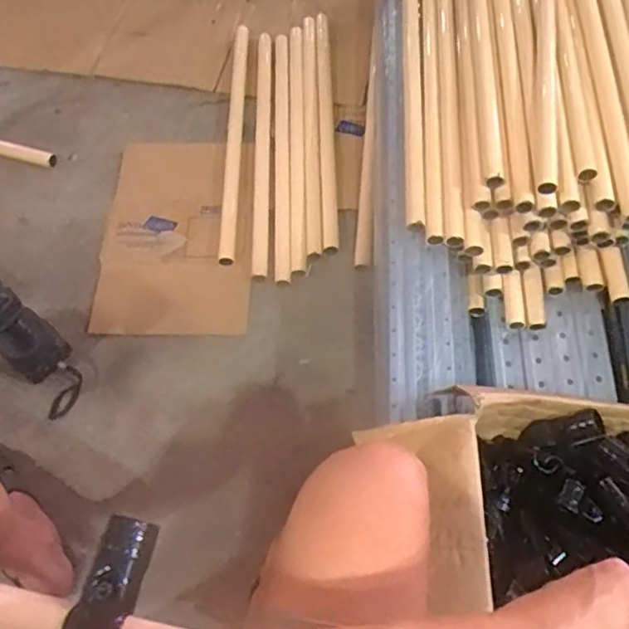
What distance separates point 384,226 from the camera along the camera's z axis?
933 millimetres

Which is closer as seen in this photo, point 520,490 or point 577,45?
point 520,490

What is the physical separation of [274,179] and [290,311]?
26.8 cm

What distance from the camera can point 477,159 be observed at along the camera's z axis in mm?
888

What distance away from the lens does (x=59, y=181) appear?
43.22 inches

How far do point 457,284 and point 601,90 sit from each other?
0.358 metres

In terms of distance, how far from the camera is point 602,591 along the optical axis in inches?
12.55

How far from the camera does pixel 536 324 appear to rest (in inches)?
34.80

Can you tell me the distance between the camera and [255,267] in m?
1.029

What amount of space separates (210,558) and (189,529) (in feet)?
0.165

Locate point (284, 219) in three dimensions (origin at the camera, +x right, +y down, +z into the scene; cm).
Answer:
(-5.3, -16.5, 107.6)

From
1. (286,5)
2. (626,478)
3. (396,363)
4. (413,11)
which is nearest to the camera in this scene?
(626,478)

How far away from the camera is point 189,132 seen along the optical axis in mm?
1221

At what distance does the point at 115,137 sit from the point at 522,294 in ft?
2.569

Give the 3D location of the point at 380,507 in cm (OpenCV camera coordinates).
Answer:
(4.2, 12.2, 39.1)

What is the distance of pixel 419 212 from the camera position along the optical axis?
0.890 m

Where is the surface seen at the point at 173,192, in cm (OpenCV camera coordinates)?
(-25.9, -22.4, 113.3)

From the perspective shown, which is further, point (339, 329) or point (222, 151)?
point (222, 151)

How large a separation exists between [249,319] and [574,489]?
0.552 m

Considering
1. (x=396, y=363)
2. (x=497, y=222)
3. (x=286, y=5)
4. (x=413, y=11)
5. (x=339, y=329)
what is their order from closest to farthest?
(x=396, y=363)
(x=497, y=222)
(x=339, y=329)
(x=413, y=11)
(x=286, y=5)

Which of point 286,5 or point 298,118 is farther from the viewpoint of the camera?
point 286,5

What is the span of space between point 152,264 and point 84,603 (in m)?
0.751

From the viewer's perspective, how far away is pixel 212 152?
1173 millimetres
